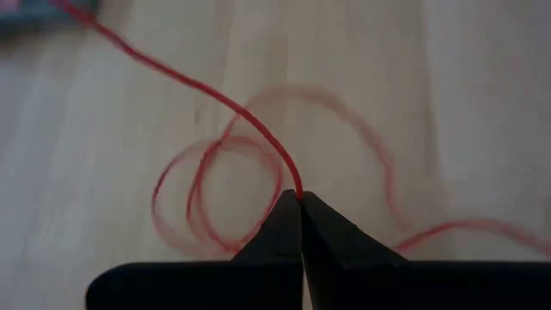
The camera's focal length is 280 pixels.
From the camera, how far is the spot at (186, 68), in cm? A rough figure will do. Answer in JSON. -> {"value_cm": 20}
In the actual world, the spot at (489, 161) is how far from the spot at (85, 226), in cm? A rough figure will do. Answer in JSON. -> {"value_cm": 24}
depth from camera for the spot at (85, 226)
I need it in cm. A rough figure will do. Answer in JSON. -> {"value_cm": 18}
